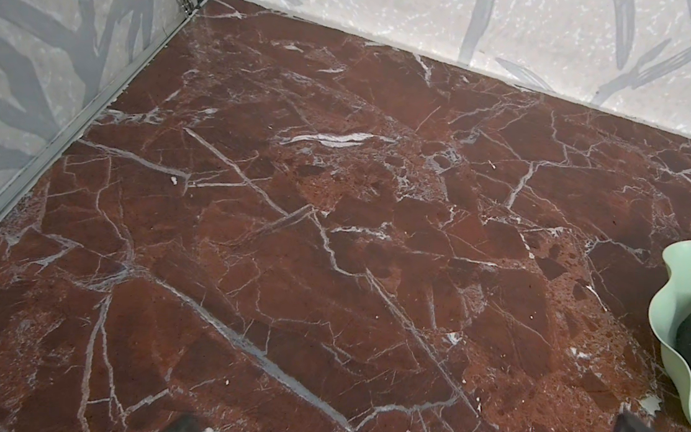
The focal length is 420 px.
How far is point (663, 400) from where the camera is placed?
32.4 cm

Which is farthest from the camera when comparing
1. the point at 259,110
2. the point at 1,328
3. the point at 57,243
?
the point at 259,110

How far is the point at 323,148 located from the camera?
44.5cm

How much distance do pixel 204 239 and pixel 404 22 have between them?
38.9 cm

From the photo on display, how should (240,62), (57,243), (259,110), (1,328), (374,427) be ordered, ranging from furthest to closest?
(240,62) > (259,110) > (57,243) > (1,328) > (374,427)

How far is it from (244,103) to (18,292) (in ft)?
0.80

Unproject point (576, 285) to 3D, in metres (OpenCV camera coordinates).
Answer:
(0.224, 0.063, 0.378)

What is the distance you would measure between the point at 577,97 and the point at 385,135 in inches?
12.79

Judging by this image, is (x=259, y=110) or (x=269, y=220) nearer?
(x=269, y=220)

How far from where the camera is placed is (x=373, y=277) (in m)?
0.37

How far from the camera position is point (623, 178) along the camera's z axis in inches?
18.29

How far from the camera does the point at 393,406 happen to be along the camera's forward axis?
311mm

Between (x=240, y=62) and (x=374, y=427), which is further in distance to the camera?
(x=240, y=62)

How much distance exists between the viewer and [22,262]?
0.35 metres

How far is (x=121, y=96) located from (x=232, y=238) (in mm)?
199

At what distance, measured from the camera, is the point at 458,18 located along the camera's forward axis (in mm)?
544

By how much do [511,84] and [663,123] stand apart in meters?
0.25

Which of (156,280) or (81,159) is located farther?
(81,159)

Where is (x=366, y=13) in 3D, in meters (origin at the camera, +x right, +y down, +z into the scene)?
(0.033, -0.265, 0.578)

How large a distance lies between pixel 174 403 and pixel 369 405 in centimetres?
13.3

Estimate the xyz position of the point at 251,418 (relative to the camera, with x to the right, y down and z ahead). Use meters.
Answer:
(-0.061, 0.129, 0.303)

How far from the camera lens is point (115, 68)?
53.7 cm

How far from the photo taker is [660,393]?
1.072 ft
